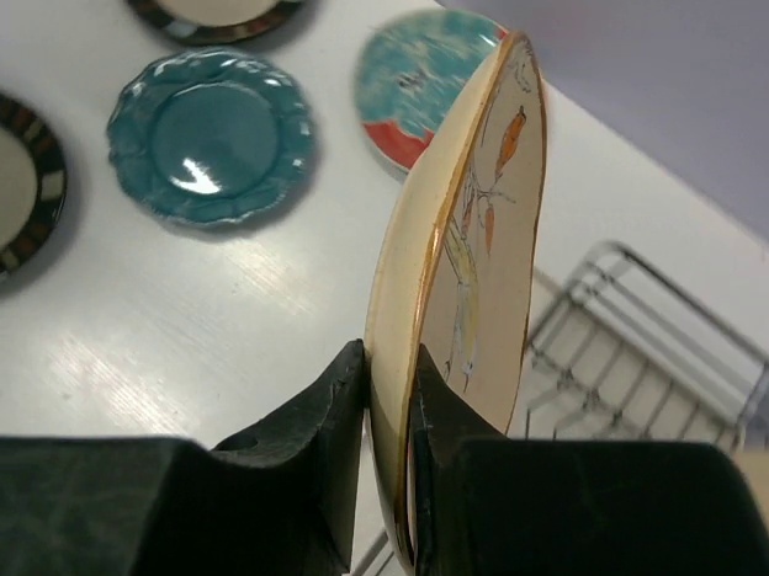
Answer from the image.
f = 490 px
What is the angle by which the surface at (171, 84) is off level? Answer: 27 degrees.
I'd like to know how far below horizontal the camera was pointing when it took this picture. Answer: 77 degrees.
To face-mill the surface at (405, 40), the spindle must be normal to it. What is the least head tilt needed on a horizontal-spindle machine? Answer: 75 degrees.
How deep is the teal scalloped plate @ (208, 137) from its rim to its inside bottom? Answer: 1.7 centimeters.
